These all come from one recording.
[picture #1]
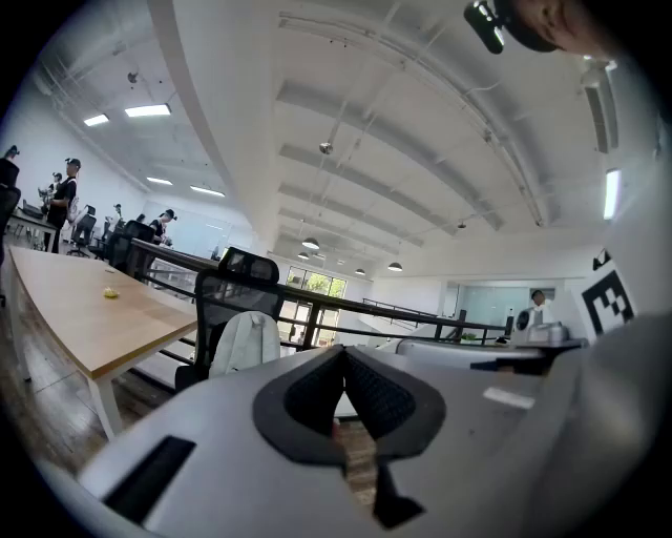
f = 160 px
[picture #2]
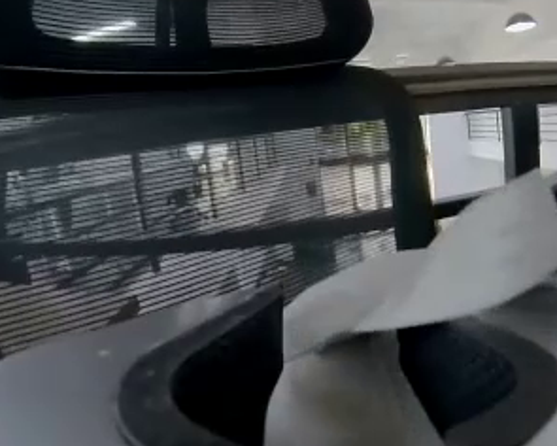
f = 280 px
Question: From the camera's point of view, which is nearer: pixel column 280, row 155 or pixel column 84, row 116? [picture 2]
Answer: pixel column 84, row 116

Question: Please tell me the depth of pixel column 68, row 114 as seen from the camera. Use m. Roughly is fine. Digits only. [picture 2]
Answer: 0.2

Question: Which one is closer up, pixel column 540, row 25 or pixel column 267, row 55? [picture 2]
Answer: pixel column 267, row 55

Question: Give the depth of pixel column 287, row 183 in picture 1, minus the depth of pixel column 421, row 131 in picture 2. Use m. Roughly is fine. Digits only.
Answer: 3.9

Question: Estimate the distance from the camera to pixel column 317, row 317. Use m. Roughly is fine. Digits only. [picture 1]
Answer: 1.1

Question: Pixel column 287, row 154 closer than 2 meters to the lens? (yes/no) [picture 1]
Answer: No.

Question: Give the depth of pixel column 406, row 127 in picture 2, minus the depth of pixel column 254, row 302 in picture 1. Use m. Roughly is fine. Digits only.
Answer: -0.6

